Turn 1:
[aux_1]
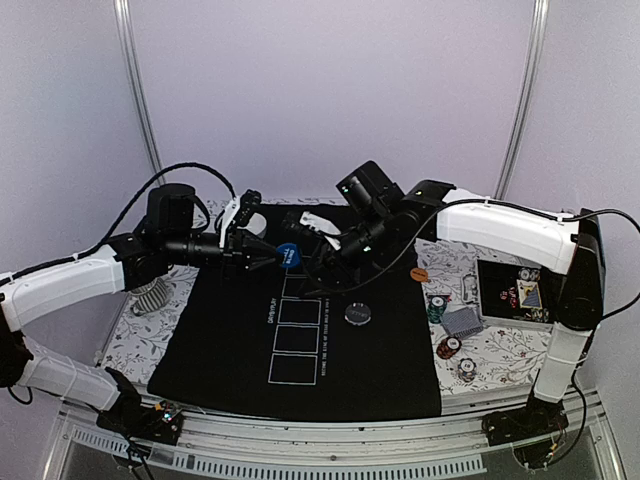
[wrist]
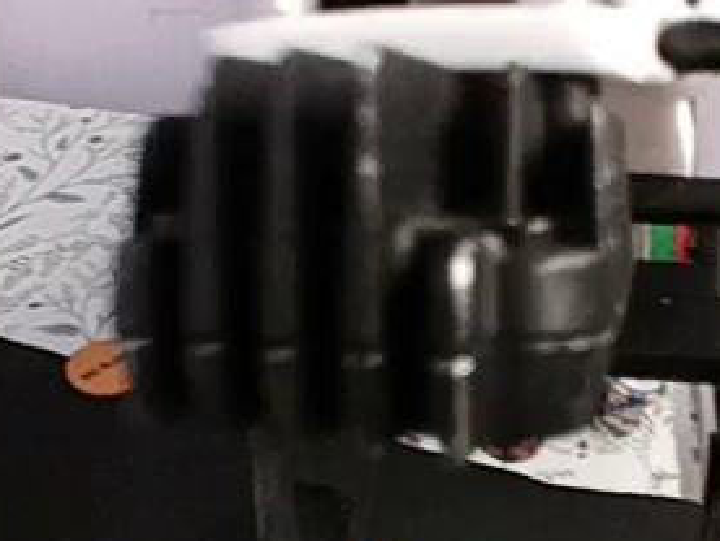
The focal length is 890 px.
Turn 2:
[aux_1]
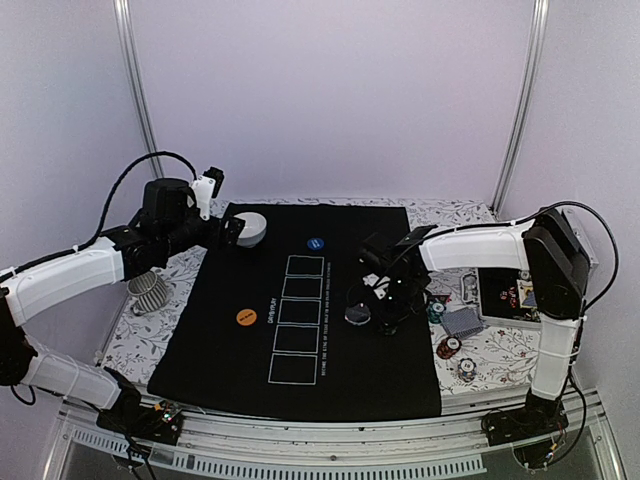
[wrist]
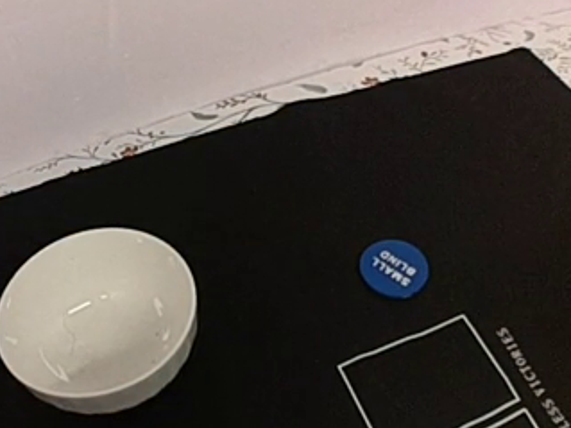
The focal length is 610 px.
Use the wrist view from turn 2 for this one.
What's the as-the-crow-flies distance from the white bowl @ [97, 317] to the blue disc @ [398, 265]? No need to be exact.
0.21 meters
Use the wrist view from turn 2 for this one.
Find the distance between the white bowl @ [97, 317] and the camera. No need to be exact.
0.37 meters
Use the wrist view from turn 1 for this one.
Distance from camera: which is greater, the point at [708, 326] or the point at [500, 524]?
the point at [500, 524]
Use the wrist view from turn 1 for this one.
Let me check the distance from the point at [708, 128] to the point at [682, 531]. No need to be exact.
0.41 meters
